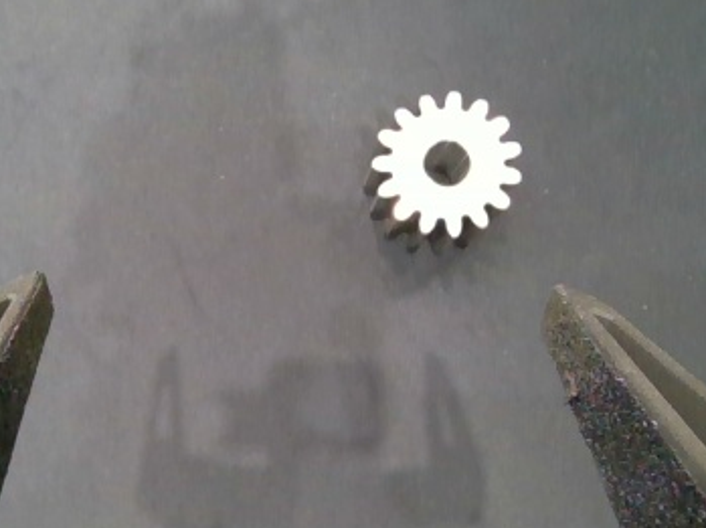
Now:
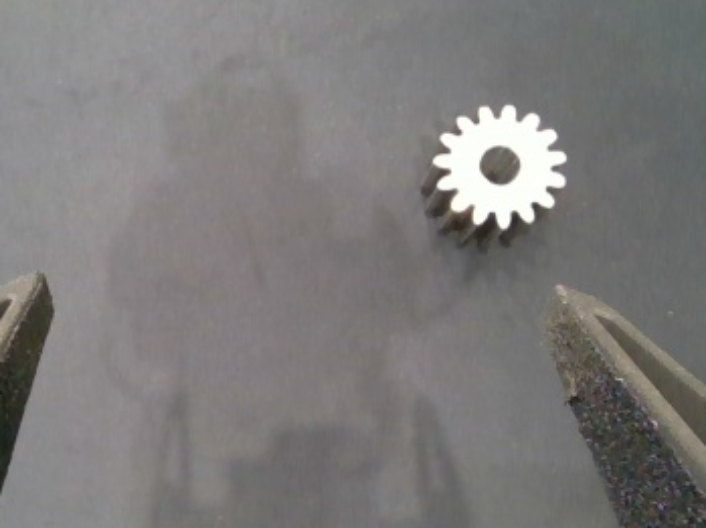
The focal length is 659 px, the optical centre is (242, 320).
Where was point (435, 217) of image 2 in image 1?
[381, 220]
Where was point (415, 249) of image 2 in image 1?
[362, 256]
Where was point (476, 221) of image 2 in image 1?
[423, 230]
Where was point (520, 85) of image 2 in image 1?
[469, 59]
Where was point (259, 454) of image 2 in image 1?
[209, 495]
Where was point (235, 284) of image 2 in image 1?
[167, 311]
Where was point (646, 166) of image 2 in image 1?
[613, 143]
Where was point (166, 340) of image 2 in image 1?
[98, 380]
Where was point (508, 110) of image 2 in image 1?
[453, 97]
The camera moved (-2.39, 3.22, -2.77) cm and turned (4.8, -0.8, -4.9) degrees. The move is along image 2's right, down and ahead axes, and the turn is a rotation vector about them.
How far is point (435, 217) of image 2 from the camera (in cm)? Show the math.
Same point in image 1: (381, 220)
Lens distortion: small
With the camera's turn undone = (381, 220) rotated by (-4.8, 0.8, 4.9) degrees = (395, 288)
Parallax in y = 288 - 217 = 71 px
Pixels from centre = 288 - 320 = -32 px
Depth = (focal length * move down - pixels from centre * move ahead) / parallax = (659 * 3.22 - (-32) * (-2.77)) / 71 = (2121.98 - 88.64) / 71 = 2033.34 / 71 = 28.6 cm
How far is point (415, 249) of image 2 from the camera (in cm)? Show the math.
Same point in image 1: (362, 256)
Lens distortion: small
With the camera's turn undone = (362, 256) rotated by (-4.8, 0.8, 4.9) degrees = (374, 322)
Parallax in y = 322 - 249 = 73 px
Pixels from centre = 322 - 320 = 2 px
Depth = (focal length * move down - pixels from centre * move ahead) / parallax = (659 * 3.22 - 2 * (-2.77)) / 73 = (2121.98 - (-5.54)) / 73 = 2127.52 / 73 = 29.1 cm
